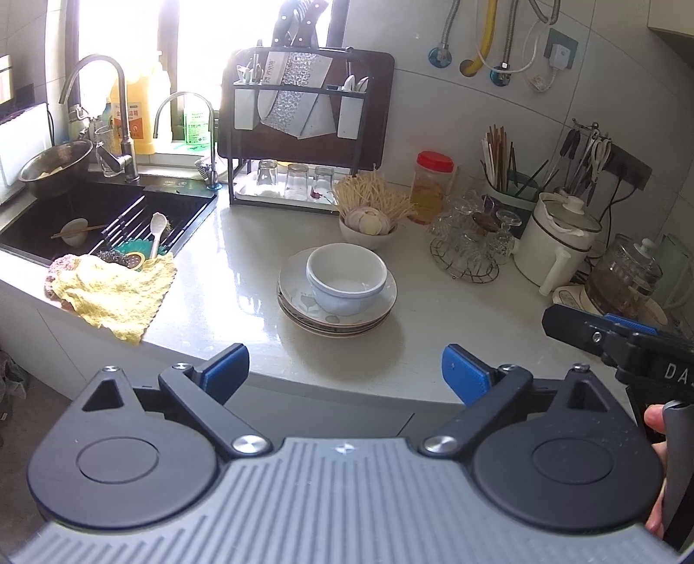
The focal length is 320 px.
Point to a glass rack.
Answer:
(473, 243)

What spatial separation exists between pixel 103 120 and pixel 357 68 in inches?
34.62

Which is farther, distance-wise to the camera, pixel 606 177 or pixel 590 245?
pixel 606 177

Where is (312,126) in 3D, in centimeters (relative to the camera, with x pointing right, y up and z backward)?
(-7.2, 31.4, -64.8)

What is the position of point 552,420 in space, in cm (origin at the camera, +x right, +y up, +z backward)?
(4.9, -3.5, -6.0)

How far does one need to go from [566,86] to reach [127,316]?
110.6 cm

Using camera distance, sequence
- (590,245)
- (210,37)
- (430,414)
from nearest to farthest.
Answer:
(430,414), (590,245), (210,37)

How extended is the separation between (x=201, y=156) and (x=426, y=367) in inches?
32.31

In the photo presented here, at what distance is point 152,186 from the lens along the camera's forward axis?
0.778 meters

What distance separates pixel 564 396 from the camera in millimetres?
72

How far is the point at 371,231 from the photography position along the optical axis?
0.611m

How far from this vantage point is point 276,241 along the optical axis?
66.1cm

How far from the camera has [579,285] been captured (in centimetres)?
65.4

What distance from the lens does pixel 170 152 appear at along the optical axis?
856 mm

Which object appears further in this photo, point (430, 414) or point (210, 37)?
point (210, 37)

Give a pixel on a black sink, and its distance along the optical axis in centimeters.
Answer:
(87, 217), 84.9 centimeters

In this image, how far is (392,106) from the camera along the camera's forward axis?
0.727m

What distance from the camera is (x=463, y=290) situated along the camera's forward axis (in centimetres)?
62.9

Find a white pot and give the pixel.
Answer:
[560,234]

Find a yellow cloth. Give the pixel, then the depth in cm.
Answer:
[117, 291], 47.7 cm

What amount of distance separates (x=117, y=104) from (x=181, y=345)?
2.629 feet

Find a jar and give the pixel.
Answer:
(432, 187)
